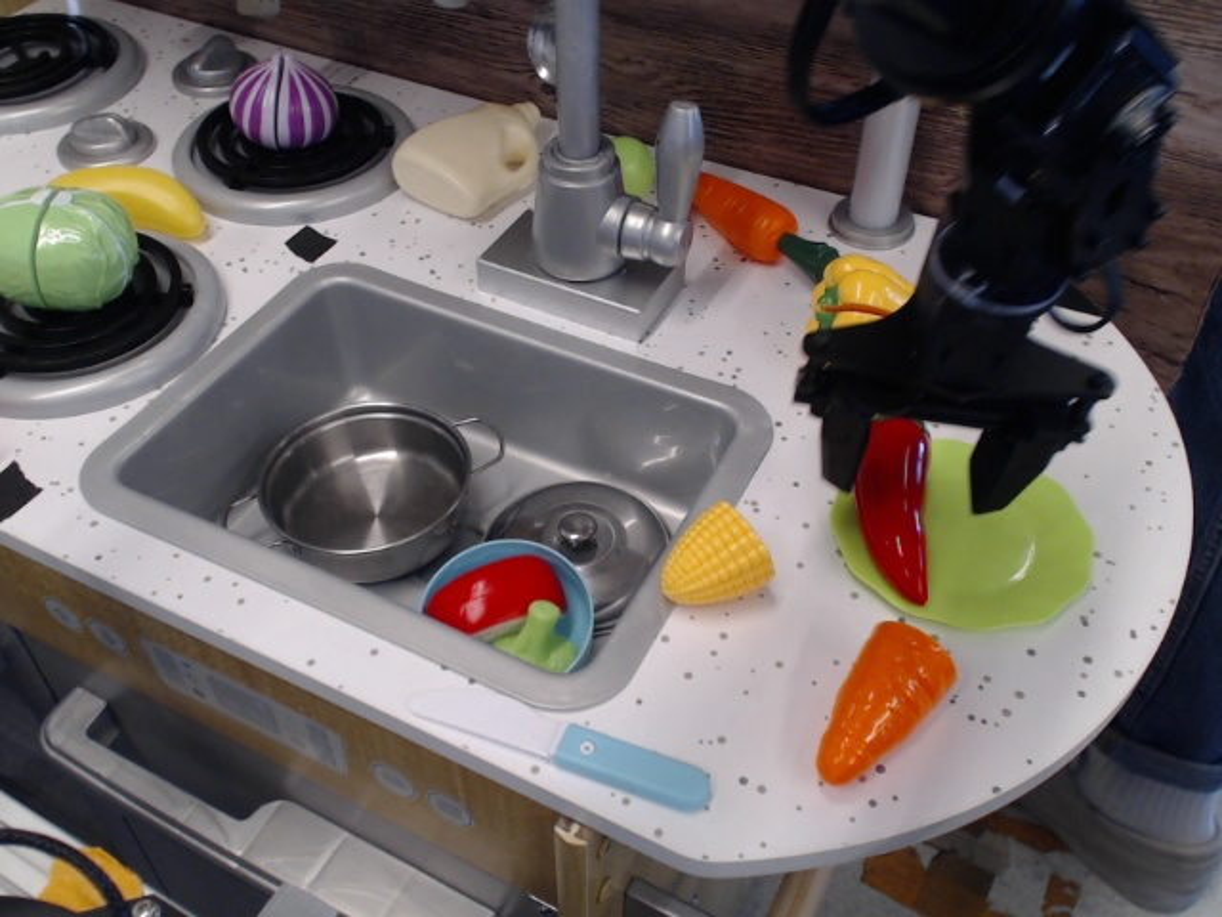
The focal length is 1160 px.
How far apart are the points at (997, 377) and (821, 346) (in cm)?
5.7
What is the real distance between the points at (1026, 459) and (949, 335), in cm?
6.5
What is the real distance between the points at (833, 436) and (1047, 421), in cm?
7.1
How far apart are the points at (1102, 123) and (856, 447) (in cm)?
15.1
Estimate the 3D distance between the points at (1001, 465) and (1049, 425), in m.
0.024
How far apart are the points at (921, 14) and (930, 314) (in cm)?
17.1
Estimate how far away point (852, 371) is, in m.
0.396
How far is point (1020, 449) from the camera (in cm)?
39.4
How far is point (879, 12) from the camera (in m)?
0.226
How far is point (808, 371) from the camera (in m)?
0.399
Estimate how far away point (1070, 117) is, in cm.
27.1
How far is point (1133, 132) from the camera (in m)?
0.289
